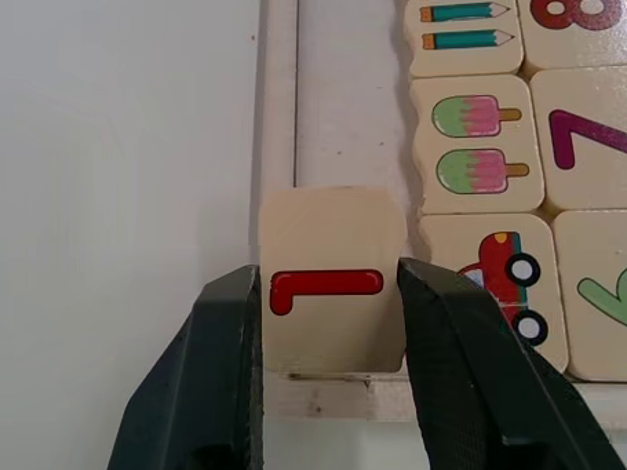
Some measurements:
Work out how far the surface at (458, 250) is from the camera's viewpoint. (Unit: mm)
Answer: 131 mm or so.
Is the surface at (487, 317) less than 180 mm out from the lens? (Y/N)
Answer: Y
Which one is closer to the lens, the surface at (294, 350) or the surface at (470, 214), in this image?
Answer: That would be the surface at (294, 350).
What depth does the camera see the surface at (208, 336) at? (Unit: mm)
Answer: 72 mm from the camera.
Could you estimate how far the surface at (418, 241) is from the camera? (Unit: mm)
Answer: I'd say 134 mm.
Give me the range from the camera to the surface at (341, 80). (Unit: mm)
Answer: Depth: 154 mm.
In three-dimensional space, how far apart are the surface at (458, 250) and the surface at (418, 241)? (Unit: mm)
Answer: Just about 9 mm.
